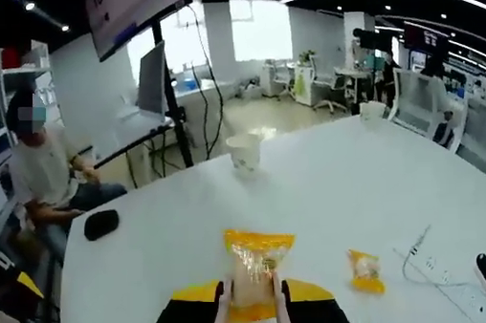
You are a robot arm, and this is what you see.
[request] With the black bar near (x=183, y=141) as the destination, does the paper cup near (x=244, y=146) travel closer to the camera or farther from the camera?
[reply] Farther.
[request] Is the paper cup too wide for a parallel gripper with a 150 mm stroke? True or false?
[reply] False.
